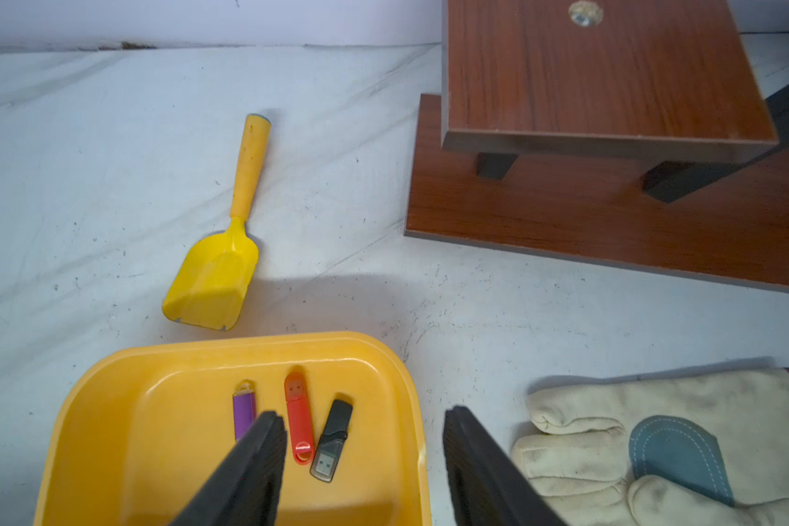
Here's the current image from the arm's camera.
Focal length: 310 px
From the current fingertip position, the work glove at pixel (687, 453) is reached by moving 25.4 cm to the right, 15.5 cm down and 9.1 cm forward.
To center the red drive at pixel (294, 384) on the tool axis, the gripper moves 6.0 cm to the left and 13.0 cm down.
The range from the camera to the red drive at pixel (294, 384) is 26.9 cm.
